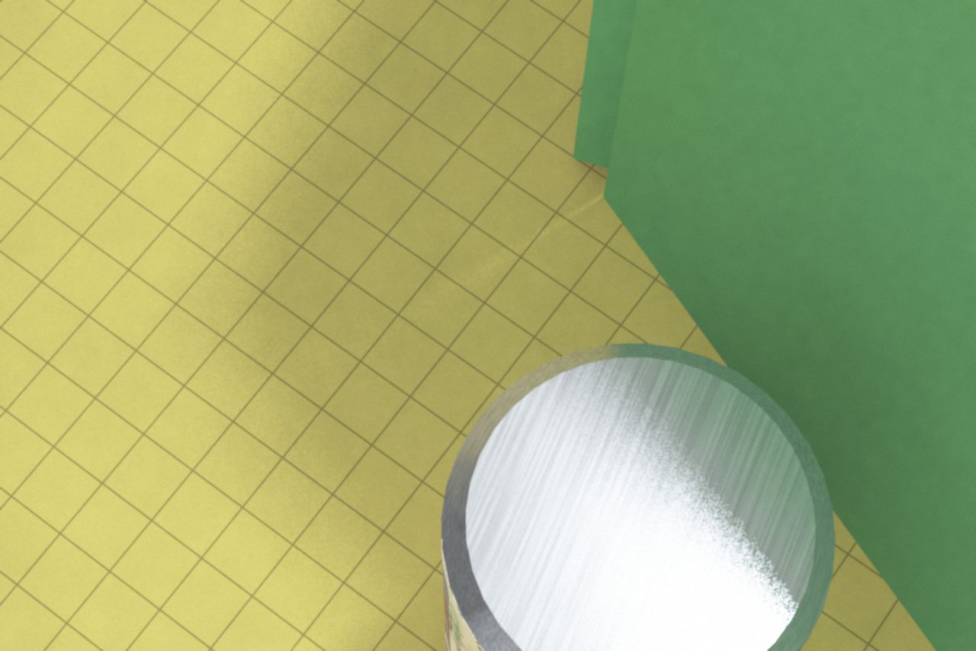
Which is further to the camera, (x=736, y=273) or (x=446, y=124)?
(x=446, y=124)

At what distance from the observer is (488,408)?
31.5cm

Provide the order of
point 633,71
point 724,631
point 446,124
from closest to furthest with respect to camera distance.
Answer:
point 724,631, point 633,71, point 446,124

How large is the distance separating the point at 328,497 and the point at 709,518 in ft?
0.481

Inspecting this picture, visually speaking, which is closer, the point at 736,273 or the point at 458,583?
the point at 458,583

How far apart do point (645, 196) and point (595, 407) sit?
12.8cm

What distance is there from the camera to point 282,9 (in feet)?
1.564

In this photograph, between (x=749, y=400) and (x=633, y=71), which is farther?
(x=633, y=71)

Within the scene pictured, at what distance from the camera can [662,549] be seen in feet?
0.995

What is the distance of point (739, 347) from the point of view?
0.429 metres

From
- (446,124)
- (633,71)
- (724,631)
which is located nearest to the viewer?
(724,631)

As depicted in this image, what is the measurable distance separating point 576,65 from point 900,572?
152 millimetres

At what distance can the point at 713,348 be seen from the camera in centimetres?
44.6

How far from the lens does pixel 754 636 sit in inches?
11.76

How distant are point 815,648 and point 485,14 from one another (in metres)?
0.180

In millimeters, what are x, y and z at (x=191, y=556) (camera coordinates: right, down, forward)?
(-68, 53, 426)

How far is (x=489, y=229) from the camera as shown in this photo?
1.495ft

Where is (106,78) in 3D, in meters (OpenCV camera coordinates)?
(-0.097, -0.063, 0.469)

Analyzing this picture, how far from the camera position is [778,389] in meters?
0.420

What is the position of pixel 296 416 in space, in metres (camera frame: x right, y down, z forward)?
(-0.045, 0.022, 0.438)

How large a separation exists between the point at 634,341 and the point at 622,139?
0.052 meters

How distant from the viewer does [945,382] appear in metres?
0.337
